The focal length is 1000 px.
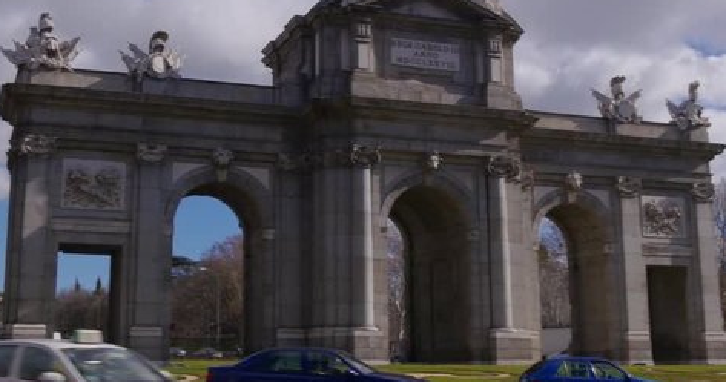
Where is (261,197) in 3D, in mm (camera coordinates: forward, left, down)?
(44943, 4585, 279)

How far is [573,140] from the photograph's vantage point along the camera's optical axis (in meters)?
51.2

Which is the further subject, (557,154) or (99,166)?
(557,154)

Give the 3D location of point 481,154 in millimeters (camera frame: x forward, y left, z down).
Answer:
(46185, -5427, -1703)

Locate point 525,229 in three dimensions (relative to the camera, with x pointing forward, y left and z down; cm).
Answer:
(4866, -783, 184)

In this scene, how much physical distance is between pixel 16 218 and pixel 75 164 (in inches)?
132

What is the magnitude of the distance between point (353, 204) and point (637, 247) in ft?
55.8

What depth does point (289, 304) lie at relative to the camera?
146 feet

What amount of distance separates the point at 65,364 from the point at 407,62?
3438 centimetres

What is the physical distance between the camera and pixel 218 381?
72.6 ft

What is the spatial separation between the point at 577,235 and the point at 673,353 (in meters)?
7.88

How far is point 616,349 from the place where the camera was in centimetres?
5117

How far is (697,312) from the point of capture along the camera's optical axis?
52.7 m

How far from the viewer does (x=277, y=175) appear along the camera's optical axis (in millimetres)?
45447

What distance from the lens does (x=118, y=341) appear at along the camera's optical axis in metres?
42.2

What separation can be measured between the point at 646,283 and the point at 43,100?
3163 cm

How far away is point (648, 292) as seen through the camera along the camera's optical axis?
5573 centimetres

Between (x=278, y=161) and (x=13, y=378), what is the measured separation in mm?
31900

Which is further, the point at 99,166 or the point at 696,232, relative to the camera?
the point at 696,232

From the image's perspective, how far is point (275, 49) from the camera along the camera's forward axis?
5146 cm

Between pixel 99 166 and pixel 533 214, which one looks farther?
pixel 533 214
